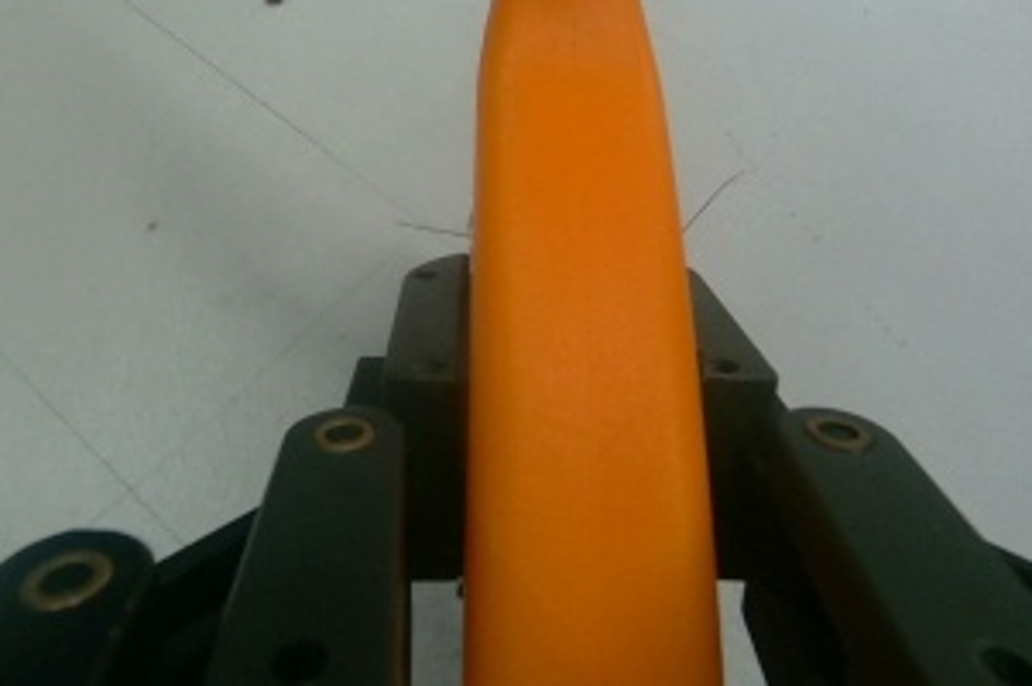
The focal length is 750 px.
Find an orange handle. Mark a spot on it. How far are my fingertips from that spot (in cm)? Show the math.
Where the fingertips would meet: pixel (537, 317), depth ≈ 11.2 cm
Orange handle: pixel (588, 529), depth ≈ 6.8 cm
Forward = object depth - fingertip depth = 6.8 - 11.2 = -4.4 cm
Right of the fingertips ≈ 0.1 cm
Down from the fingertips ≈ 1.7 cm
Distance = sqrt(forward^2 + right^2 + down^2) = sqrt((-4.4)^2 + 0.1^2 + 1.7^2) = 4.7 cm
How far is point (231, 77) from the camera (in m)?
0.22
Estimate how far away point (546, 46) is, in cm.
9.3
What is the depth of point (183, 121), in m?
0.21
